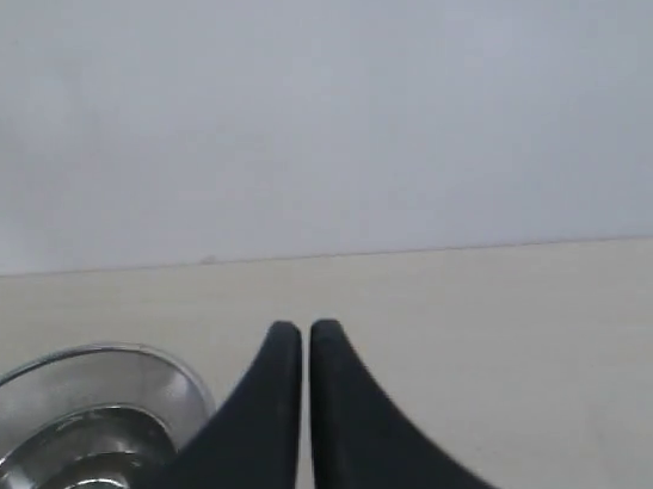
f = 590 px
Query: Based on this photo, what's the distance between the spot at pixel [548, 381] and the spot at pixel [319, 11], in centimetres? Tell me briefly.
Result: Roughly 35.4 centimetres in a straight line.
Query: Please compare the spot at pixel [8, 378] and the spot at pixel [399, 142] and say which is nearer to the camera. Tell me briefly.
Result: The spot at pixel [8, 378] is nearer.
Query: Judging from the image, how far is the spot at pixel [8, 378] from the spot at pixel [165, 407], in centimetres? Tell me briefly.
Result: That's roughly 11.9 centimetres.
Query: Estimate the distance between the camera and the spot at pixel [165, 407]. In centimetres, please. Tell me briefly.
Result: It's roughly 43.3 centimetres from the lens.
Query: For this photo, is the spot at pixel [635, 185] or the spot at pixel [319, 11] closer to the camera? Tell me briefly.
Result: Pretty sure it's the spot at pixel [319, 11].
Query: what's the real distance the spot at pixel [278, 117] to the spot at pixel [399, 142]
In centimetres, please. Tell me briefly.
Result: It comes to 11.3 centimetres.
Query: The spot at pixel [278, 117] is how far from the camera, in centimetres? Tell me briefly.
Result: Roughly 52.3 centimetres from the viewpoint.
